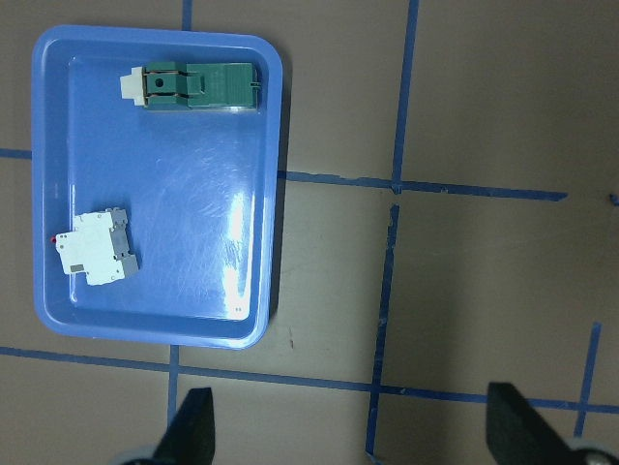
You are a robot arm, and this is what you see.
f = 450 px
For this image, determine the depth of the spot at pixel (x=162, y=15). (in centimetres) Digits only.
48.1
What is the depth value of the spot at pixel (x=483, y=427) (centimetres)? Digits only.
52.6
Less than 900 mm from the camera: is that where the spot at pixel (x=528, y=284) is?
yes
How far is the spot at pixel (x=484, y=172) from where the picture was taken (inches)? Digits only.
19.2
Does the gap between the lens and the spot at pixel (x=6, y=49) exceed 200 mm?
yes
